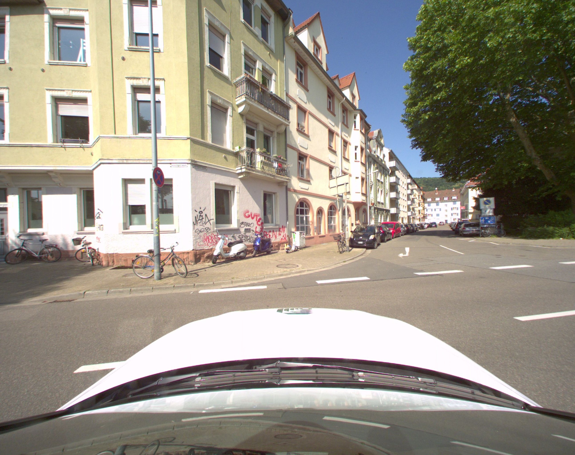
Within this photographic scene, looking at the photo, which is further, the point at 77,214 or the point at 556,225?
the point at 556,225

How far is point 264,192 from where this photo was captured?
12.6 metres

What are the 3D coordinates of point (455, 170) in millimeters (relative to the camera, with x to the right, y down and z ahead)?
(20502, -6802, 26889)

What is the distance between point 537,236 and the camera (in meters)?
16.2

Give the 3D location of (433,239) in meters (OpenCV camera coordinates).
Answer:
(12.52, 1.13, 19.02)

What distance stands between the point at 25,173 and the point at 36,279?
600 cm

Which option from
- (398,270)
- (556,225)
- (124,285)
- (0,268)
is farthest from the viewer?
(556,225)

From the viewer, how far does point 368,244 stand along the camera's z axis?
44.5 feet

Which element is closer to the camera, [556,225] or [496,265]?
[496,265]

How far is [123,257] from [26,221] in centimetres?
605

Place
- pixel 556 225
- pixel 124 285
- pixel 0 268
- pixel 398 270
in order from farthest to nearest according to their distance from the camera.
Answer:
pixel 556 225 → pixel 0 268 → pixel 398 270 → pixel 124 285

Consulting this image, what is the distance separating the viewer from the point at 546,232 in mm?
15614

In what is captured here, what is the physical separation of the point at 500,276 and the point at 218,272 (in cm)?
838

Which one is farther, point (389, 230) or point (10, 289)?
point (389, 230)

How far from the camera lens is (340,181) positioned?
12.5m

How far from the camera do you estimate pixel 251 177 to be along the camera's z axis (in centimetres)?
1147

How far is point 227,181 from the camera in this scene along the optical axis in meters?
10.2

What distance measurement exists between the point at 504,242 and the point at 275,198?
16000 mm

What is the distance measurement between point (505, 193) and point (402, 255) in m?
23.7

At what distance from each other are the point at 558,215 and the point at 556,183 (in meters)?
3.17

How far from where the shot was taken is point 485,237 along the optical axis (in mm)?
19111

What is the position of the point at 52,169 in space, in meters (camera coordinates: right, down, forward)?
(-10.24, -2.41, 9.22)

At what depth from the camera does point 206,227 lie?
9230mm
